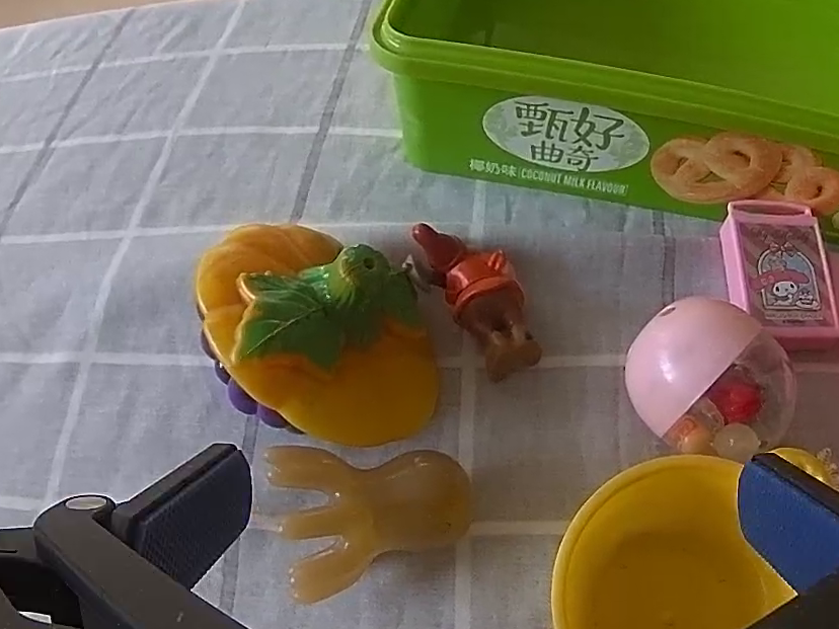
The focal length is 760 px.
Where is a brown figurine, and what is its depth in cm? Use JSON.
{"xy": [481, 284], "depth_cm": 25.0}
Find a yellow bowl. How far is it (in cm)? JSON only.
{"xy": [656, 576], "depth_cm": 21.3}
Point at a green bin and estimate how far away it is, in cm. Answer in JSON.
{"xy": [605, 28], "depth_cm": 37.1}
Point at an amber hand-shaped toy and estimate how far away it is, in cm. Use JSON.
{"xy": [408, 503], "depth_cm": 20.1}
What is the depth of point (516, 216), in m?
0.29
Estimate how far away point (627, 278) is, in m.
0.28
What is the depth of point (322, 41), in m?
0.36
